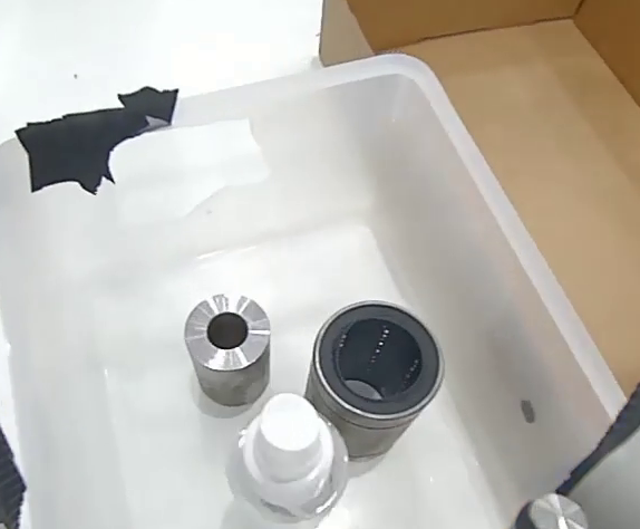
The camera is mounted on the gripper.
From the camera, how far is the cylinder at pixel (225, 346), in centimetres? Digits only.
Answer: 24.2
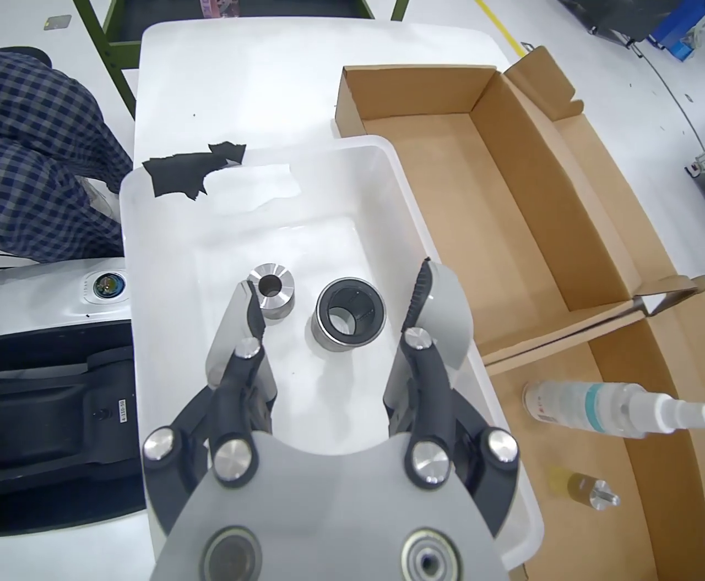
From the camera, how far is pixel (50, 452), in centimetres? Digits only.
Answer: 41.8
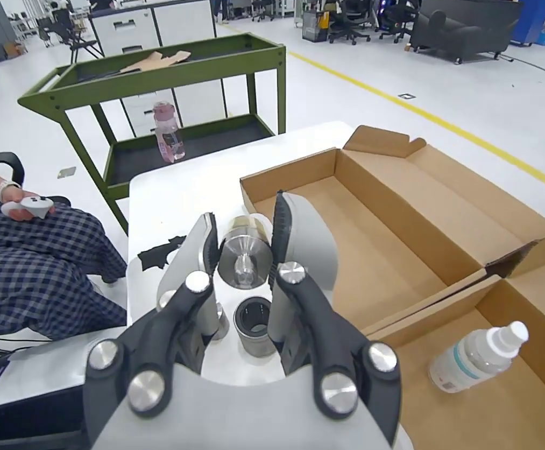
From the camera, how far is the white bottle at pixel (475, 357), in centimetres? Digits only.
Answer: 23.0
